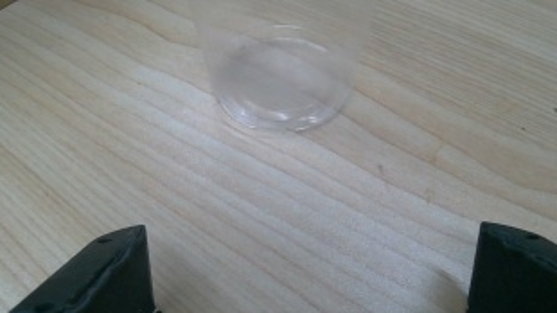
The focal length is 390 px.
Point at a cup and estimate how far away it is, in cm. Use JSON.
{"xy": [281, 45], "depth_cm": 13.5}
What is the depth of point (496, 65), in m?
0.143
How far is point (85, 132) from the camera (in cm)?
12.8
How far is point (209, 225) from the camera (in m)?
0.111
